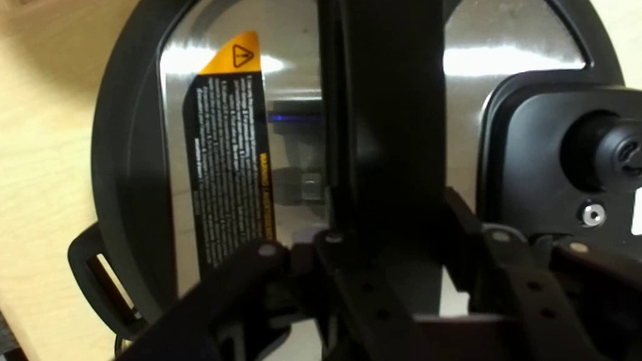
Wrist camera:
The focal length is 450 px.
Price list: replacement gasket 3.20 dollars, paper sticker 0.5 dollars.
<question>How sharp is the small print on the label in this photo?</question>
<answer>Blurry and hard to read</answer>
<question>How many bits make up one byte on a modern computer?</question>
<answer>Eight bits</answer>
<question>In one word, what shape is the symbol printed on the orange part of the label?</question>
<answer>Triangle</answer>
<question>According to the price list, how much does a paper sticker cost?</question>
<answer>A paper sticker costs 0.5 dollars.</answer>
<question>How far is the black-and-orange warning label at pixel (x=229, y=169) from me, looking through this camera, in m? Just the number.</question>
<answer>0.185</answer>
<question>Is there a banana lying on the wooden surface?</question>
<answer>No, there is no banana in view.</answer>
